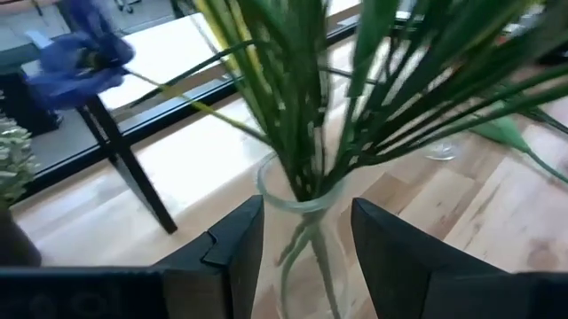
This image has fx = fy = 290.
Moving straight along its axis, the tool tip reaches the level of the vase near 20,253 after 0.124 meters.
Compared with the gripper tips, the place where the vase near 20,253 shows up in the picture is lower.
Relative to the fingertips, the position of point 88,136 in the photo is higher.
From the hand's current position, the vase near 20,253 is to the left.
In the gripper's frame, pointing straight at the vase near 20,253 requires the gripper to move down.
